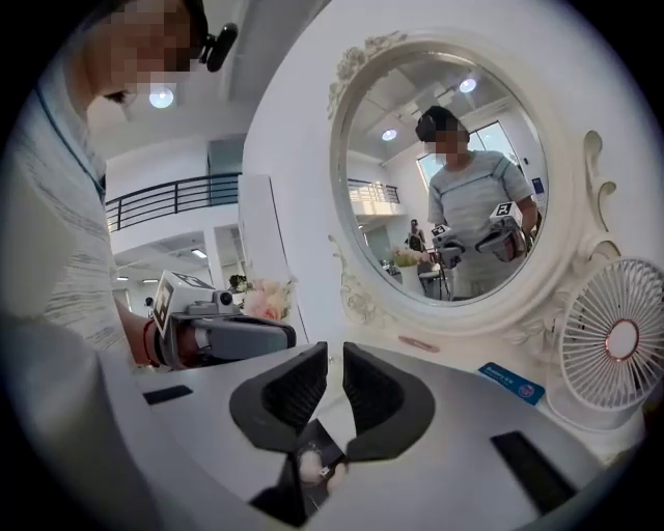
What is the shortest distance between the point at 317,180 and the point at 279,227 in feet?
2.272

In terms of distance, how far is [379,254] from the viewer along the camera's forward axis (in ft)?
1.389

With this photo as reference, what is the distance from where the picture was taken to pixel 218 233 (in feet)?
9.479

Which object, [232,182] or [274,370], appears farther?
[232,182]

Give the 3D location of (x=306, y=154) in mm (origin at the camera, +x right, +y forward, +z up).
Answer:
(-127, 601, 501)

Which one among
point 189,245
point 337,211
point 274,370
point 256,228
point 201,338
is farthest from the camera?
point 189,245

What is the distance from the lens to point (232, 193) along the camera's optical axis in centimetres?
298.6

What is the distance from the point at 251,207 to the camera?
3.497ft

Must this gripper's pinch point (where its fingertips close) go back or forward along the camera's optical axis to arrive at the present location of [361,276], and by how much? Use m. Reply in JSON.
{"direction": "forward", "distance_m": 0.315}

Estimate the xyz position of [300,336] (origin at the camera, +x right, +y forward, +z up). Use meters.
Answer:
(-0.277, 1.173, -0.560)

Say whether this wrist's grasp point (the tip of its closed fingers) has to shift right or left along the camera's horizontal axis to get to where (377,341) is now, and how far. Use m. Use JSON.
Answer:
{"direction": "right", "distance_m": 0.121}

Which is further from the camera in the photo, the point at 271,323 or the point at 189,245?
the point at 189,245

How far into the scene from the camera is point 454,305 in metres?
0.260

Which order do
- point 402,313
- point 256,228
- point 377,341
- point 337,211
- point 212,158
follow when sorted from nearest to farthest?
1. point 402,313
2. point 377,341
3. point 337,211
4. point 256,228
5. point 212,158

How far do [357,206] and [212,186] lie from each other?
398.7 cm

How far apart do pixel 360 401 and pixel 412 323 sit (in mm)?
284

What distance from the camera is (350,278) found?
482mm

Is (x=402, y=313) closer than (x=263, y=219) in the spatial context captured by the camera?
Yes

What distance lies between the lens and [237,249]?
121.44 inches

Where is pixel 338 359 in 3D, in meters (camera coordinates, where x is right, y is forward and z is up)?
(0.010, 0.409, -0.266)

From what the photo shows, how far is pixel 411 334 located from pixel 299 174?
0.806 metres

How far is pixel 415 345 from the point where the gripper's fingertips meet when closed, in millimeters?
317

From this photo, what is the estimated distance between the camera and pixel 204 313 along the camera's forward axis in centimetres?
15.0

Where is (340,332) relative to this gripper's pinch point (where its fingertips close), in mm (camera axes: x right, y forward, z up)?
(26, 391, -166)

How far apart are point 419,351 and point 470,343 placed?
11.2 cm

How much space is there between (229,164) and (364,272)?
4.188 m

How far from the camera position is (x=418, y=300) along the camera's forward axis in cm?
32.8
